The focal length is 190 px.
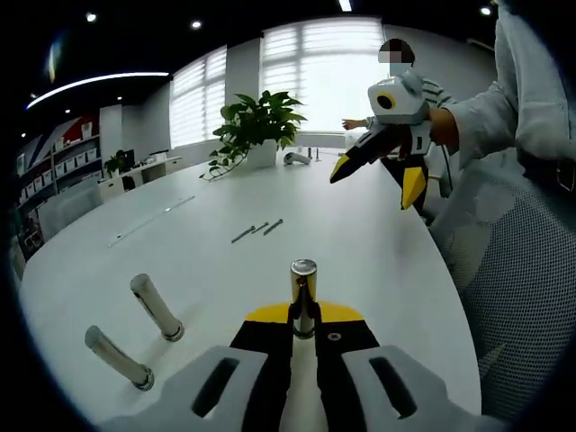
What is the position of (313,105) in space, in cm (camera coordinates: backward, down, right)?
(-216.9, -149.8, 17.1)

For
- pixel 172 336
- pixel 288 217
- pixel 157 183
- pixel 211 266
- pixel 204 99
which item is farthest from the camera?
pixel 204 99

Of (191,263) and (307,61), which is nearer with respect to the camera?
(191,263)

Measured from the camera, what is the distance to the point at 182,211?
387mm

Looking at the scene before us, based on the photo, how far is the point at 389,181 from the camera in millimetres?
609

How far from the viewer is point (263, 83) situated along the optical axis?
7.287 ft

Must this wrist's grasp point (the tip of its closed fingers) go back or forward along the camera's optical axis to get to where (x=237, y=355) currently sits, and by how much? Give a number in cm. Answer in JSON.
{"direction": "back", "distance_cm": 6.1}

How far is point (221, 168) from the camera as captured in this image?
2.697 feet

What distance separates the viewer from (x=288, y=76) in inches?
81.84

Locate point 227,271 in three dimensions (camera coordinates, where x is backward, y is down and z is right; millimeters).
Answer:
(-214, 62, -89)

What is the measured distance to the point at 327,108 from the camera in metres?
2.132

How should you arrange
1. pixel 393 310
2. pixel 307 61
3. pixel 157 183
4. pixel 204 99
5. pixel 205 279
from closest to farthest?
pixel 393 310
pixel 205 279
pixel 157 183
pixel 307 61
pixel 204 99

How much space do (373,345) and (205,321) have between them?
15.2 cm

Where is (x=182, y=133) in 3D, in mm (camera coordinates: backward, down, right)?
(-3088, -1792, -2451)

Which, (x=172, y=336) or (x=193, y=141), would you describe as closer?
(x=172, y=336)

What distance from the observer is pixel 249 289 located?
0.189 meters

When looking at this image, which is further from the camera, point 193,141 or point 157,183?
point 193,141

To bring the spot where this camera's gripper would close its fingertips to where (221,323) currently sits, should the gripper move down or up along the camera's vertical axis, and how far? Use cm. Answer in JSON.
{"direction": "down", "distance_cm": 3.7}

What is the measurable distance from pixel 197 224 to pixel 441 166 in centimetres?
195.0

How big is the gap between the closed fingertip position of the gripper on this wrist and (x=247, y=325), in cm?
4.8

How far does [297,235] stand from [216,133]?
68.9cm

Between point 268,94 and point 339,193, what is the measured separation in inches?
24.13

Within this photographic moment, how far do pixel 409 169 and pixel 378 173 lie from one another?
58.6cm

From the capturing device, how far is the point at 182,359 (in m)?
0.103

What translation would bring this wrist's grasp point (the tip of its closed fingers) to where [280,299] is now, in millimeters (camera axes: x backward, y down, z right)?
(-62, 20, -24)

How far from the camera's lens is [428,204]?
1162 mm

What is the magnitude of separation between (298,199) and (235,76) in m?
3.053
